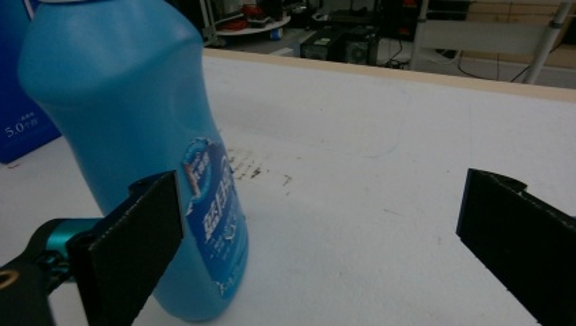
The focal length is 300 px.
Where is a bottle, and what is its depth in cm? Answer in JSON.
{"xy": [110, 67], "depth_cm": 9.1}
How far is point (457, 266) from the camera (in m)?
0.20
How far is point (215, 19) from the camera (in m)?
2.59
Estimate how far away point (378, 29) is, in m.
1.83
